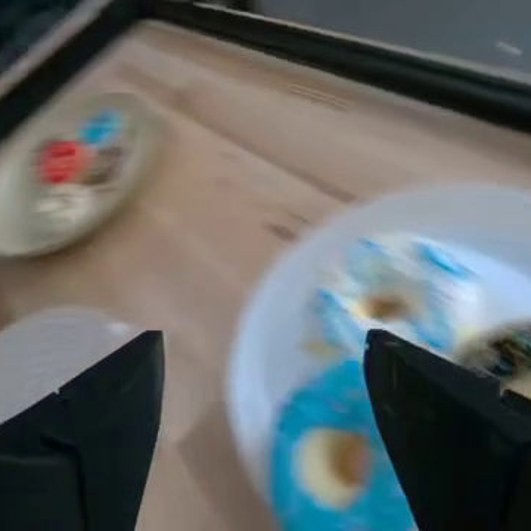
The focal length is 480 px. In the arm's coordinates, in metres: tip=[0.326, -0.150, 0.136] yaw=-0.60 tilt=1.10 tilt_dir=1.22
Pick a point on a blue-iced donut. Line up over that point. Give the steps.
Blue-iced donut: pixel (329, 406)
Going straight down, the gripper lands at: (367, 465)
Gap right in the image ≈ -0.011 m
Gap up in the image ≈ 0.024 m
Image right, in the arm's axes = (cos(yaw), sin(yaw)) = (cos(-0.60), sin(-0.60)) = (0.825, -0.565)
Image up, in the arm's axes = (-sin(yaw), cos(yaw)) = (0.565, 0.825)
Move = gap right · image right + gap up · image up = -0.011 · (0.825, -0.565) + 0.024 · (0.565, 0.825) = (0.004, 0.026) m
Target = tip + move = (0.326, -0.150) + (0.004, 0.026) = (0.330, -0.124) m
Length of the move = √(0.004² + 0.026²) = 0.026 m
Already lined up (within 0.02 m)? 0.026 ≥ 0.02, so no
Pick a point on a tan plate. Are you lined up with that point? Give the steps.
Tan plate: pixel (8, 233)
Going straight down, the gripper lands at: (367, 465)
Gap right in the image ≈ -0.285 m
Gap up in the image ≈ 0.243 m
Image right, in the arm's axes = (cos(yaw), sin(yaw)) = (cos(-0.60), sin(-0.60)) = (0.825, -0.565)
Image up, in the arm's axes = (-sin(yaw), cos(yaw)) = (0.565, 0.825)
Move = gap right · image right + gap up · image up = -0.285 · (0.825, -0.565) + 0.243 · (0.565, 0.825) = (-0.098, 0.361) m
Target = tip + move = (0.326, -0.150) + (-0.098, 0.361) = (0.228, 0.211) m
Length of the move = √((-0.098)² + 0.361²) = 0.374 m
Lined up (within 0.02 m)? 0.374 ≥ 0.02, so no
